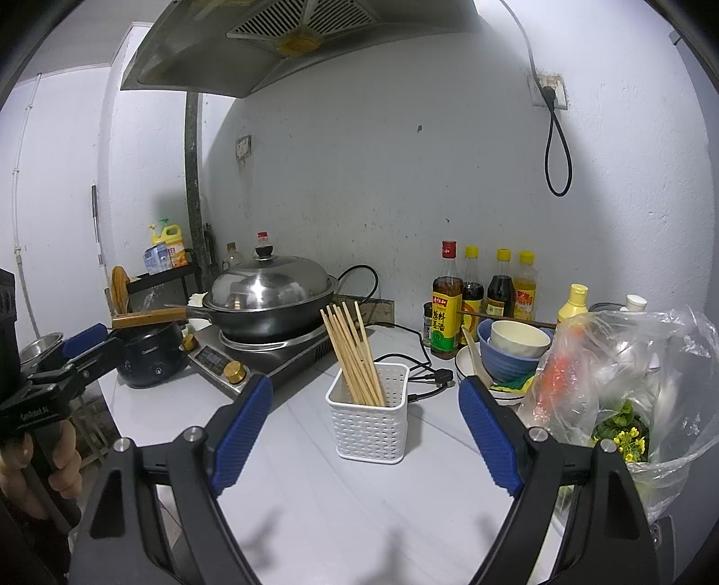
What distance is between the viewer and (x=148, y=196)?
919 mm

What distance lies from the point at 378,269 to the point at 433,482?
0.573m

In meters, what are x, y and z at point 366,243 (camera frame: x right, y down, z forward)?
(0.007, -0.162, 0.762)

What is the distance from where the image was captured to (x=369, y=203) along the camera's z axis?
0.718 meters

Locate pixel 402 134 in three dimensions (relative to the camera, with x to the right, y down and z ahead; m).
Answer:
(0.099, -0.425, 0.606)

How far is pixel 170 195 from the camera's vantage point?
39.75 inches

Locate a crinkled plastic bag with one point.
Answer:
(629, 383)

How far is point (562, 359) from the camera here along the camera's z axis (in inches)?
9.15

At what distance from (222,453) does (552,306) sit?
69.7cm

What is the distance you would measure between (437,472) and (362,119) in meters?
0.810

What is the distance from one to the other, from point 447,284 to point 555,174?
1.210 ft

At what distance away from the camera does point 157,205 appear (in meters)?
0.968

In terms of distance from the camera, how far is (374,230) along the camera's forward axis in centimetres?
73.9

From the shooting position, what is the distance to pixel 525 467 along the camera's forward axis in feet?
0.202

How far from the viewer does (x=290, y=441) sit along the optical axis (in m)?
0.397

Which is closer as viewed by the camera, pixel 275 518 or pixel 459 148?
pixel 275 518

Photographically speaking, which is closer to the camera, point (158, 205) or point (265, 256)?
point (265, 256)

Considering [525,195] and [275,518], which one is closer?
[275,518]

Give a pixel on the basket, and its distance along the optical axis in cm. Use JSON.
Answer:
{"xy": [368, 421], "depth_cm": 32.5}
